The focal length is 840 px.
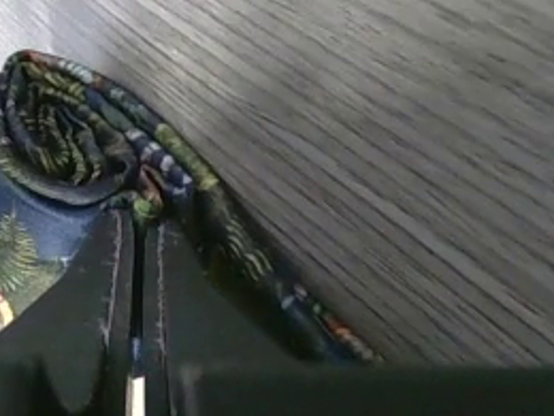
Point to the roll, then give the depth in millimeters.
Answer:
(26, 178), 143 millimeters

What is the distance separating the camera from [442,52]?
0.291 ft

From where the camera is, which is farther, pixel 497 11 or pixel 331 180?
pixel 331 180

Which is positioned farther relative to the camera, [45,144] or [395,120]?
[45,144]

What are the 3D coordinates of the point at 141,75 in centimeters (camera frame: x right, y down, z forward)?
(-2.5, -2.4, 14.9)

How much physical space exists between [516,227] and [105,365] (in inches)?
1.78

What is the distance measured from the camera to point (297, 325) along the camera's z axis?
0.14 meters

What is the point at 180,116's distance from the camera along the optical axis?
0.473 feet

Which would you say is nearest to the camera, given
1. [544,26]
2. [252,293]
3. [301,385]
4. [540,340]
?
[301,385]

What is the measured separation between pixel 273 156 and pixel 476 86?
4.4cm

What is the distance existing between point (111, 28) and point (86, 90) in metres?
0.01

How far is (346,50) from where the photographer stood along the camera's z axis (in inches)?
3.97

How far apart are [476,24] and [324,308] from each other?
6.2 cm

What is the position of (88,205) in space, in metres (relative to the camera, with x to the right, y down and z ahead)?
(-0.033, 0.000, 0.143)

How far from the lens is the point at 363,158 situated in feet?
0.36

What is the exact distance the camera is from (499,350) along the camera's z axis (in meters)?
0.10

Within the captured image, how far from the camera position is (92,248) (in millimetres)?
121

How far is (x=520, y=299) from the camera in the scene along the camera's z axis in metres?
0.10
